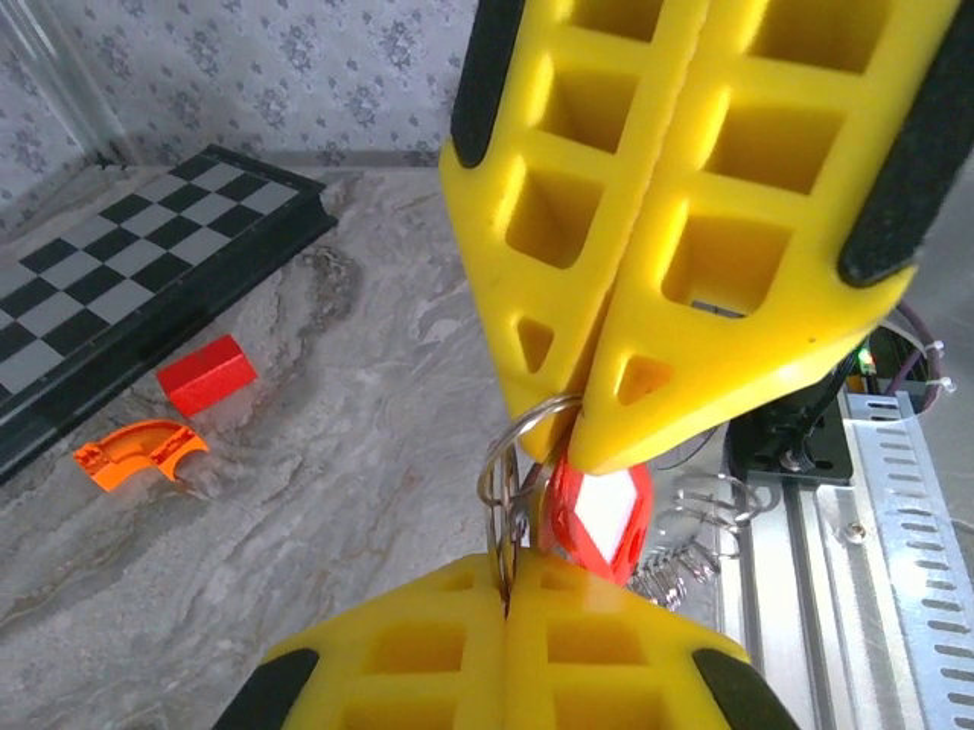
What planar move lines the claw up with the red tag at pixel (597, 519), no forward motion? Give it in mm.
right by 14 millimeters, up by 12 millimeters

